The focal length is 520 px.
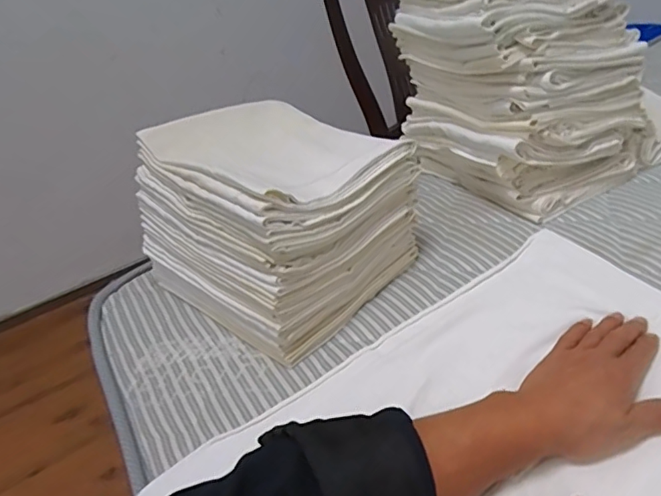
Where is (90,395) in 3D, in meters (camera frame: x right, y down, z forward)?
(-0.544, 0.340, 1.359)

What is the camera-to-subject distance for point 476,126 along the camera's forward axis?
2.112 ft

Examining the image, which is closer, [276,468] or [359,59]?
[276,468]

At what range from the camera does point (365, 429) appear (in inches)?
14.71

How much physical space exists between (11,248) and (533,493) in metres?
0.99

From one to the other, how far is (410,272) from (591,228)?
230 mm

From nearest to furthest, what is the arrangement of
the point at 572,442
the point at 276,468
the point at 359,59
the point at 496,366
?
the point at 276,468 → the point at 572,442 → the point at 496,366 → the point at 359,59

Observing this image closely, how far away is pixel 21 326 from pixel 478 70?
4.308 ft

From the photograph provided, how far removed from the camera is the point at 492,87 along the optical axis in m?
0.60

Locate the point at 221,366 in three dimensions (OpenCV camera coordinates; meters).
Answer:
(-0.103, 0.116, 0.549)

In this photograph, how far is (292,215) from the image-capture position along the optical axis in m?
0.48

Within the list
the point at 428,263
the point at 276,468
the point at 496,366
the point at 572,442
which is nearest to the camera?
the point at 276,468

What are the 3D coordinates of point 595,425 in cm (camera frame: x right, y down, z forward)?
(20.2, 13.6, 37.5)

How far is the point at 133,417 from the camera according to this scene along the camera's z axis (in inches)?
21.18

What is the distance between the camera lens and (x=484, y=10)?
522mm

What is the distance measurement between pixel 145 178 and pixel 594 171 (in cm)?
54.9

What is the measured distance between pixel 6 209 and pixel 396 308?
2.552 ft

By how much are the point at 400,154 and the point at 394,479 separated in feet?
1.03

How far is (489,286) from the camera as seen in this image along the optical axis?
538 mm

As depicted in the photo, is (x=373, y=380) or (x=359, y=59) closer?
(x=373, y=380)

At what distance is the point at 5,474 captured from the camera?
4.064 ft

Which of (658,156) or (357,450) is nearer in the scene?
(357,450)

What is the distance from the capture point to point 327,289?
1.727 feet
